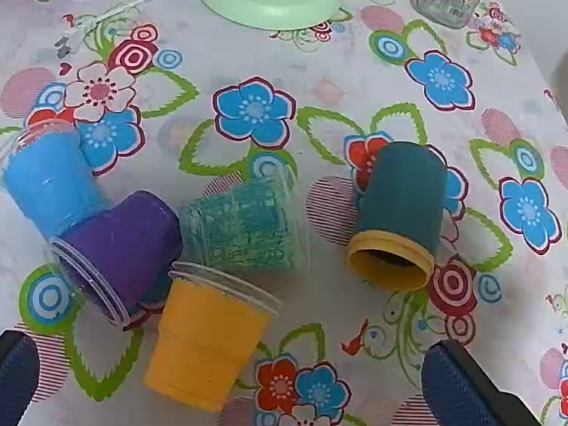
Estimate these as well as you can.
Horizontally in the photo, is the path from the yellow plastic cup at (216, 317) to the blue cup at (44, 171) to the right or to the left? left
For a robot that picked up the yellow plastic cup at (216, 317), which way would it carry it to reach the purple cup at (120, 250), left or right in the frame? left
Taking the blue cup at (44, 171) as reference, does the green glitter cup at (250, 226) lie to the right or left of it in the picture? right
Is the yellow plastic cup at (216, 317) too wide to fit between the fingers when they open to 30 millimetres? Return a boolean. True
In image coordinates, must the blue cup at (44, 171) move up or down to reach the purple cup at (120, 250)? down
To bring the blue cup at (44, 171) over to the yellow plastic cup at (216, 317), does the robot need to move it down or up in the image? down
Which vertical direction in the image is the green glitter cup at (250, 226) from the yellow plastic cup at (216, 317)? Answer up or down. up
